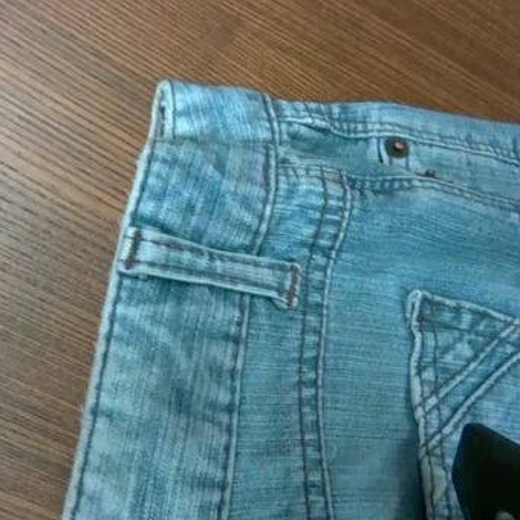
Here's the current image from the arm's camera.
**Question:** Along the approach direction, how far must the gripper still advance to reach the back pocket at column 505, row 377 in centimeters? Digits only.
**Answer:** 7.4

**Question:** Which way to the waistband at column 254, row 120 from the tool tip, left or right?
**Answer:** right

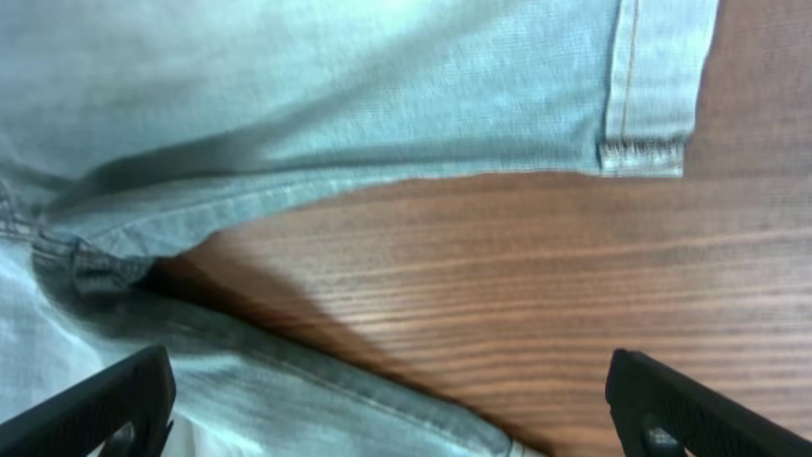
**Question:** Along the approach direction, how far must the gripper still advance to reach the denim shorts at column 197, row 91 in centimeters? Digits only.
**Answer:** 15.2

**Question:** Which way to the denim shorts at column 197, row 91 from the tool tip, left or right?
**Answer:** left

